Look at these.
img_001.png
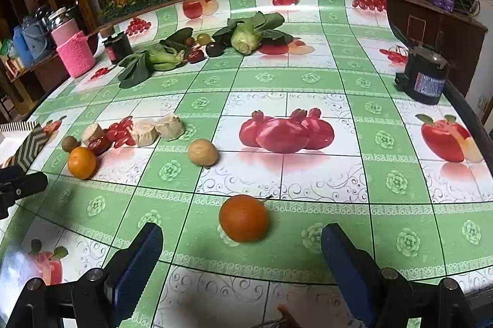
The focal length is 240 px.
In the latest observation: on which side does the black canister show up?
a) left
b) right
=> a
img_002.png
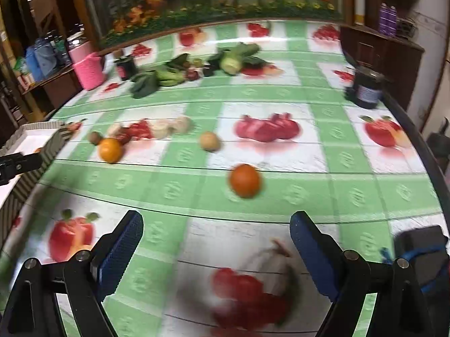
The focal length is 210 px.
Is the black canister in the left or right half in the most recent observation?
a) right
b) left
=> a
